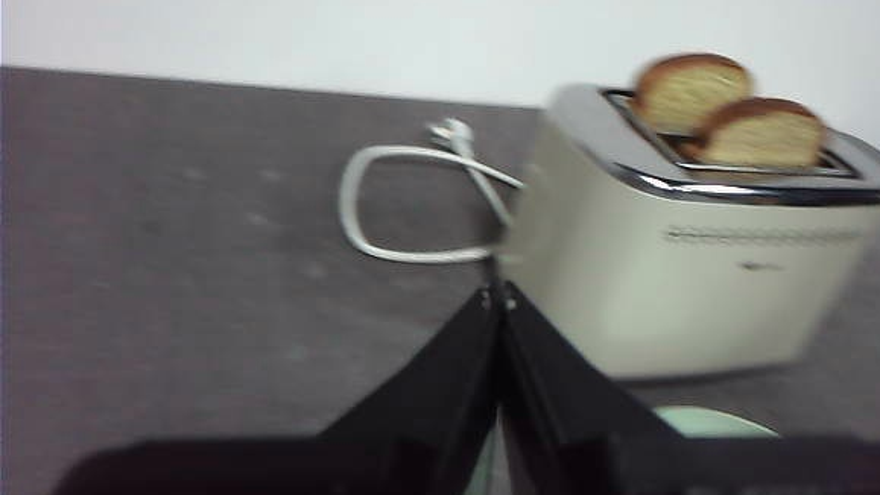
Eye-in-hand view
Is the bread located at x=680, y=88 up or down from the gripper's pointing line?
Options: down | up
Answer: down
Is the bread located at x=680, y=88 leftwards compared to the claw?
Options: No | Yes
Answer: No
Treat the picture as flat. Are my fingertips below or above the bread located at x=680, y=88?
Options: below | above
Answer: below
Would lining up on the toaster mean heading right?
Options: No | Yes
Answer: Yes
